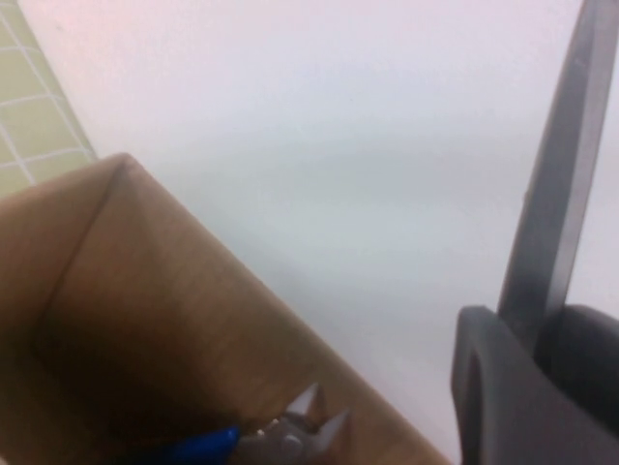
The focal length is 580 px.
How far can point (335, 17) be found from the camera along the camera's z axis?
0.401 metres

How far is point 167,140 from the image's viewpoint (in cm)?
50.4

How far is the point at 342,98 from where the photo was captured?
41.4 centimetres

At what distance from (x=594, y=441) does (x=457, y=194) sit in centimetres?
33.5

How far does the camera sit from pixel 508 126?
0.365m

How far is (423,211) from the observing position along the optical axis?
16.04 inches

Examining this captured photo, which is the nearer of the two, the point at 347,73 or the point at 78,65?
the point at 347,73

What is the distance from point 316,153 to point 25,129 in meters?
0.252

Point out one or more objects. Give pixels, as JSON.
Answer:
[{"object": "scissors", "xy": [560, 165]}, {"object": "pliers", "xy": [281, 434]}]

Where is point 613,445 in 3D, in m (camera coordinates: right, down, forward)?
(0.037, 0.024, 0.069)

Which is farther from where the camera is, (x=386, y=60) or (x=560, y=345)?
(x=386, y=60)

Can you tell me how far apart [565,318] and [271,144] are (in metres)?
0.361

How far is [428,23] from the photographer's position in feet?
1.223

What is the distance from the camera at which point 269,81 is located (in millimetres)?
439

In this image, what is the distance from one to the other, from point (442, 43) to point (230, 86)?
168mm

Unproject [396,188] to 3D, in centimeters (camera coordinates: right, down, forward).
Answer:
(6.7, -3.6, 41.3)

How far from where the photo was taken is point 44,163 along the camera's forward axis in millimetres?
485
